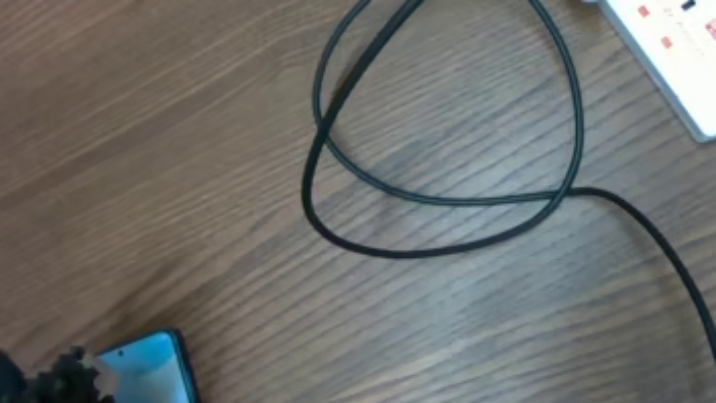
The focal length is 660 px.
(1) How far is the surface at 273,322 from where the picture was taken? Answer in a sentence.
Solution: The range from the camera to the surface at 273,322 is 42.1cm.
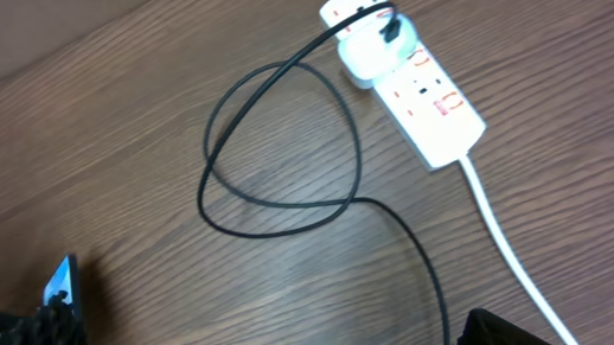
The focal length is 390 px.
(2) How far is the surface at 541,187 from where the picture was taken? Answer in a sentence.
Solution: The range from the camera to the surface at 541,187 is 37.9cm.
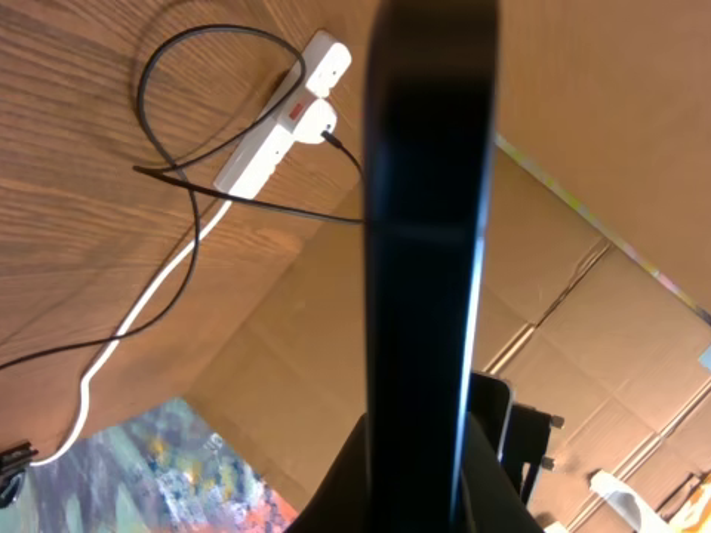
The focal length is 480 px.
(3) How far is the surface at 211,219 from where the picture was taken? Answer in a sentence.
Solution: The range from the camera to the surface at 211,219 is 59.6cm.
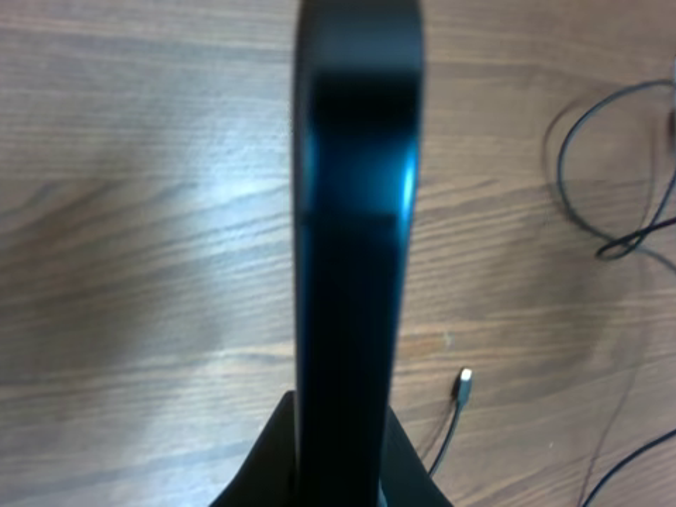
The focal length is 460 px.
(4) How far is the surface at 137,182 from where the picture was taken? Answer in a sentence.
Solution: The range from the camera to the surface at 137,182 is 29.3cm.
